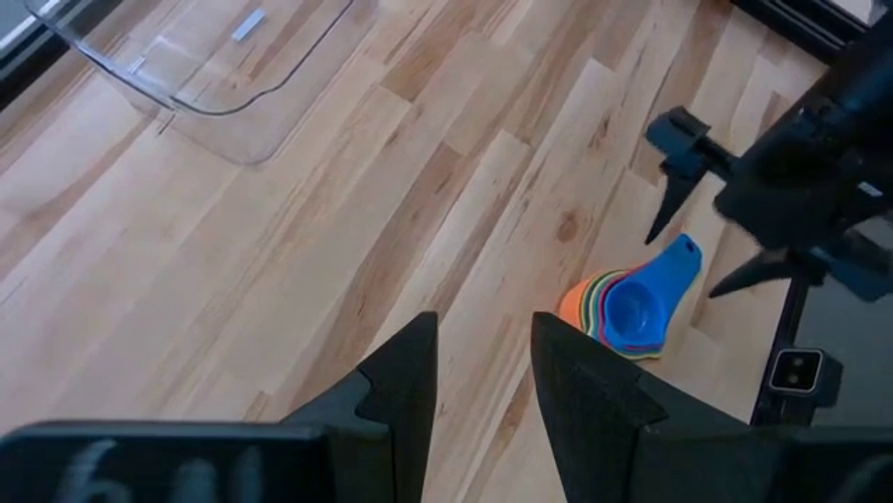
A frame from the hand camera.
Operator: In the wrist view, how should the gripper be shifted to sit in line with the basket near [209, 63]? Round it. Spell it out.
Robot: Twenty-four centimetres left, eight centimetres up
Operator: How far ahead along the tool axis is the basket near [209, 63] from the TCP? Round it. Spell it out.
Robot: Thirty-six centimetres
